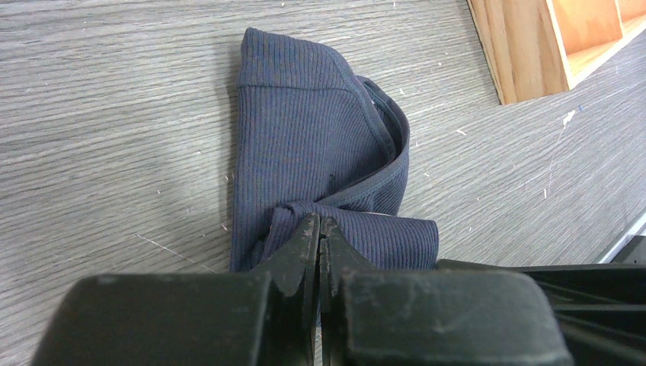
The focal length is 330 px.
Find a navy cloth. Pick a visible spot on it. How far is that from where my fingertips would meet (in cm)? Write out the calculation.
Where the fingertips would meet: at (317, 224), depth ≈ 14.9 cm
Navy cloth: at (324, 133), depth ≈ 16.0 cm
Ahead = object depth - fingertip depth = 16.0 - 14.9 = 1.1 cm
Right of the fingertips ≈ 0.3 cm
Down from the fingertips ≈ -4.3 cm
Total distance = √(ahead² + right² + down²) = √(1.1² + 0.3² + (-4.3)²) = 4.4 cm
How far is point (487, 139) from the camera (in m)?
0.253
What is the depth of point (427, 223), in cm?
16.1
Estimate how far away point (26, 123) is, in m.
0.116
